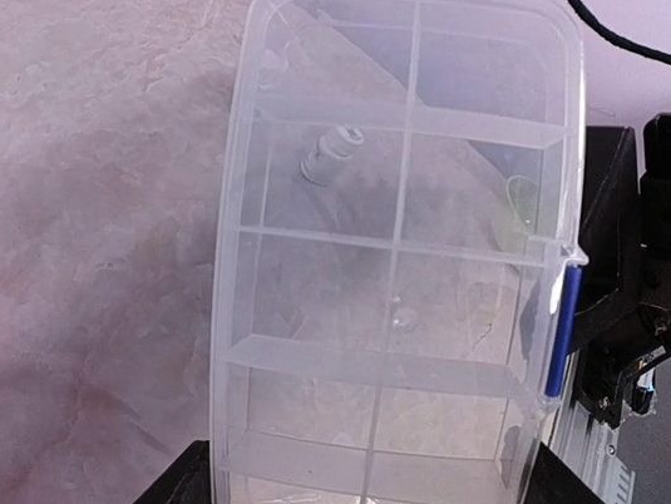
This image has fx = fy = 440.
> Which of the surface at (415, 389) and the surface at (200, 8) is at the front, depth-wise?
the surface at (415, 389)
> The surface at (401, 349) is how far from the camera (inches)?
3.0 in
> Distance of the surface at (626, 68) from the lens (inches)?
17.5 in
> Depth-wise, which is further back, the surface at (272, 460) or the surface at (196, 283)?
the surface at (196, 283)
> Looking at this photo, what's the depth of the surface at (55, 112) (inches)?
10.5 in
